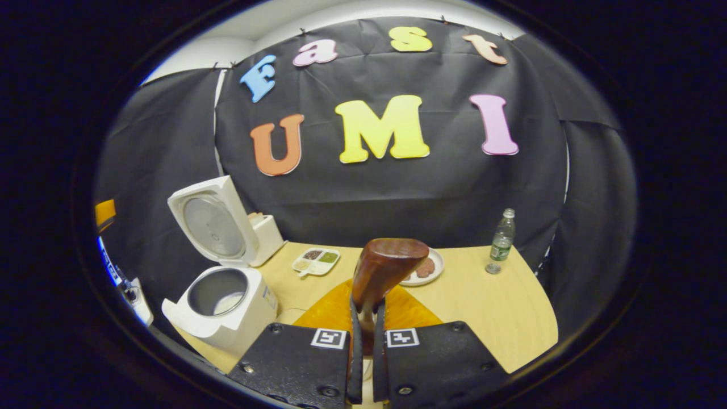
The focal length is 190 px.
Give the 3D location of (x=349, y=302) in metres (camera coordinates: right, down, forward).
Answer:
(-0.010, 0.069, 0.102)

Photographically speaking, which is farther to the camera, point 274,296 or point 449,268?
point 449,268

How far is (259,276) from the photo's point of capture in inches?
13.33

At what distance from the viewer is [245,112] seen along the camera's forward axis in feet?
2.276

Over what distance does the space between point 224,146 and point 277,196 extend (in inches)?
19.96

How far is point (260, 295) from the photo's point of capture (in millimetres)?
305

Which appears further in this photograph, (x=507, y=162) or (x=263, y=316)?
(x=507, y=162)

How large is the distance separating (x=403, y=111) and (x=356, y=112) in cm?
19.2

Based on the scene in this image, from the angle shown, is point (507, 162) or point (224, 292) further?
point (507, 162)

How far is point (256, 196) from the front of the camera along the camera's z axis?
2.767ft

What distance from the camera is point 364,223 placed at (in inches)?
30.17

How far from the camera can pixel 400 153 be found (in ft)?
2.175

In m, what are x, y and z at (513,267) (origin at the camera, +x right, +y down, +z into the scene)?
(0.481, 0.219, 0.405)

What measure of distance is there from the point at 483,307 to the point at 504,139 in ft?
2.251

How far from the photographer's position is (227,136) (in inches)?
28.72

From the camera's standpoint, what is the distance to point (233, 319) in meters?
0.200

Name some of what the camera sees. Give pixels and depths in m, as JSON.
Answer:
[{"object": "wooden table", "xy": [499, 307], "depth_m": 0.293}]

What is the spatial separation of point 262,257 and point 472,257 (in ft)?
2.582
